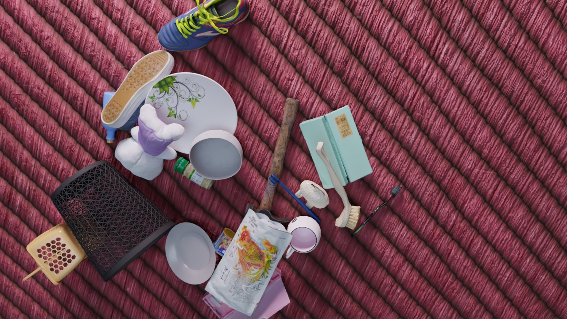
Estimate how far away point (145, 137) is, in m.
0.974
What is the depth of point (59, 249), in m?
1.026
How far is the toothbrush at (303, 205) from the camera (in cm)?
105.0
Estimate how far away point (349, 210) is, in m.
0.961
